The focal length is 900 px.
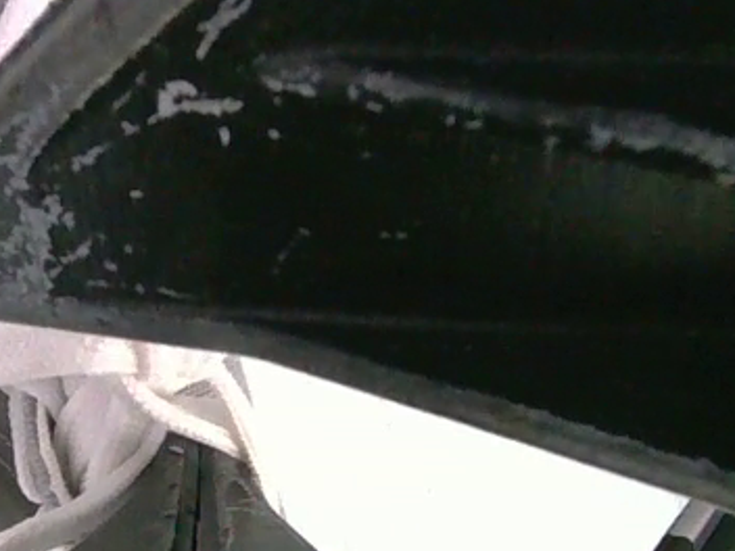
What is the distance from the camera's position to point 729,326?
6.6 cm

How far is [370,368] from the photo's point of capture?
6.7 centimetres

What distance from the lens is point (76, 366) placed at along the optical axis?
0.11 m

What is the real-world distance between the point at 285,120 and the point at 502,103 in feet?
0.04

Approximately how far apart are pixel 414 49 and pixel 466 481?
0.809 ft

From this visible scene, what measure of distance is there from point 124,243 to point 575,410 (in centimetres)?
3.4

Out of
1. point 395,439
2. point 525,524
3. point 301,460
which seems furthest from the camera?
point 525,524

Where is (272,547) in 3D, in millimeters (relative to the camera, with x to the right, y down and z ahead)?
(-10, 29, 93)

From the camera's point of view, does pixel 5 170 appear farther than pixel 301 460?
No

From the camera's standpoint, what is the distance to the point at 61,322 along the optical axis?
0.07 m

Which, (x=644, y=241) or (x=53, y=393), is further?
(x=53, y=393)

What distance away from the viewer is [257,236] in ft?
0.20

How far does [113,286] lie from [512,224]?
0.03 meters

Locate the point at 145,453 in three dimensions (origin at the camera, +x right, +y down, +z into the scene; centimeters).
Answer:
(-3.1, 2.5, 11.9)

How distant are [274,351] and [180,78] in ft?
0.07

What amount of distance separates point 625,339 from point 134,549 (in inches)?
2.10

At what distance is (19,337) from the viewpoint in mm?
112

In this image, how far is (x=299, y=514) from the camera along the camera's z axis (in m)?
0.23

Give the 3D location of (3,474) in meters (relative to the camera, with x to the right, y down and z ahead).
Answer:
(-0.055, 0.030, 0.126)

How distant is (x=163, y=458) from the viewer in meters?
0.12

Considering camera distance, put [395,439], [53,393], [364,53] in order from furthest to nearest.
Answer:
[395,439] → [53,393] → [364,53]

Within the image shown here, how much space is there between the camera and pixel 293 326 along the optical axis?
0.07 meters

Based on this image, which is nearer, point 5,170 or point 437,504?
point 5,170
